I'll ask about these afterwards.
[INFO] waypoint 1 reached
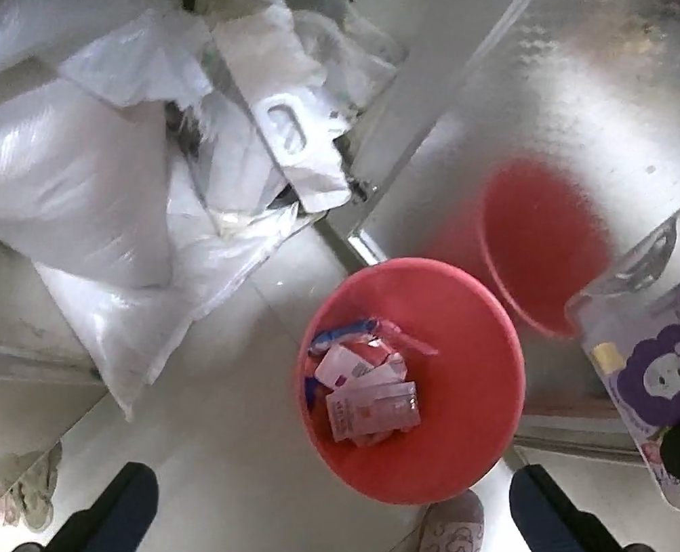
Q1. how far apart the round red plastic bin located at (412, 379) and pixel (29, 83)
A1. 504 mm

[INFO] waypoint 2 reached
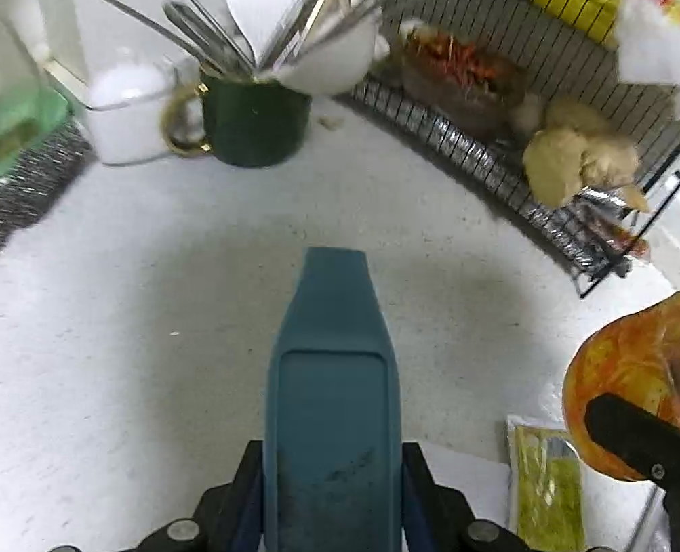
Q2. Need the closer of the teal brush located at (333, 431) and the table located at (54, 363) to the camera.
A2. The teal brush, it seems.

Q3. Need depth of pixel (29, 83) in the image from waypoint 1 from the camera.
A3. The camera is 144 mm from pixel (29, 83) in the image from waypoint 1.

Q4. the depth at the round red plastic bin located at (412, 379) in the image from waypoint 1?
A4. Maybe 521 mm.

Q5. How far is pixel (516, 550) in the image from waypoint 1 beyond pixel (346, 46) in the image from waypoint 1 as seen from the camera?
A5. 251 mm, approximately.

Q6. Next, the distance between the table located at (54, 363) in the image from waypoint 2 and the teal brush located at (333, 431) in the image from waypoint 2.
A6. Around 202 mm.

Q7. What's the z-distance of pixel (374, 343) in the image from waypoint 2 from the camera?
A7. It's about 104 mm away.

